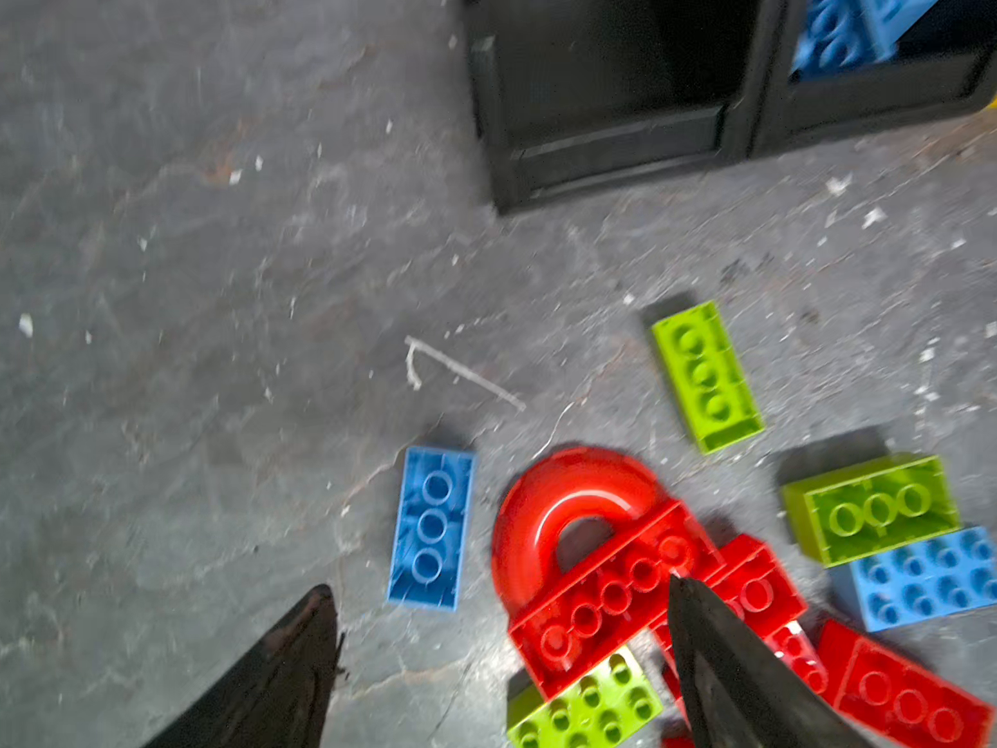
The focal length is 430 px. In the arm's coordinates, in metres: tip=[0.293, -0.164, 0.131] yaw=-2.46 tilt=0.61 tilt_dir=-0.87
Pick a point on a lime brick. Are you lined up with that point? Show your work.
Lime brick: pixel (696, 350)
Going straight down, the gripper lands at: (507, 516)
Offset right in the image ≈ 0.095 m
Offset up in the image ≈ 0.075 m
Image right, in the arm's axes = (cos(yaw), sin(yaw)) = (cos(-2.46), sin(-2.46)) = (-0.777, -0.630)
Image up, in the arm's axes = (-sin(yaw), cos(yaw)) = (0.630, -0.777)
Move = offset right · image right + offset up · image up = 0.095 · (-0.777, -0.630) + 0.075 · (0.630, -0.777) = (-0.027, -0.118) m
Goal = tip + move = (0.293, -0.164) + (-0.027, -0.118) = (0.266, -0.282) m
Length of the move = √((-0.027)² + (-0.118)²) = 0.121 m
Lined up (within 0.02 m)? 0.121 ≥ 0.02, so no
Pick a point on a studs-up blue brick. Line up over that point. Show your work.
Studs-up blue brick: pixel (931, 578)
Going straight down, the gripper lands at: (507, 516)
Offset right in the image ≈ 0.192 m
Offset up in the image ≈ -0.025 m
Image right, in the arm's axes = (cos(yaw), sin(yaw)) = (cos(-2.46), sin(-2.46)) = (-0.777, -0.630)
Image up, in the arm's axes = (-sin(yaw), cos(yaw)) = (0.630, -0.777)
Move = offset right · image right + offset up · image up = 0.192 · (-0.777, -0.630) + (-0.025) · (0.630, -0.777) = (-0.165, -0.102) m
Goal = tip + move = (0.293, -0.164) + (-0.165, -0.102) = (0.128, -0.266) m
Length of the move = √((-0.165)² + (-0.102)²) = 0.194 m
Already lined up (within 0.02 m)? 0.194 ≥ 0.02, so no
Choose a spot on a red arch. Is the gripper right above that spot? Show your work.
Red arch: pixel (588, 481)
Going straight down, the gripper lands at: (507, 516)
Offset right in the image ≈ 0.038 m
Offset up in the image ≈ 0.015 m
Image right, in the arm's axes = (cos(yaw), sin(yaw)) = (cos(-2.46), sin(-2.46)) = (-0.777, -0.630)
Image up, in the arm's axes = (-sin(yaw), cos(yaw)) = (0.630, -0.777)
Move = offset right · image right + offset up · image up = 0.038 · (-0.777, -0.630) + 0.015 · (0.630, -0.777) = (-0.020, -0.036) m
Goal = tip + move = (0.293, -0.164) + (-0.020, -0.036) = (0.273, -0.200) m
Length of the move = √((-0.020)² + (-0.036)²) = 0.041 m
Lined up (within 0.02 m)? 0.041 ≥ 0.02, so no
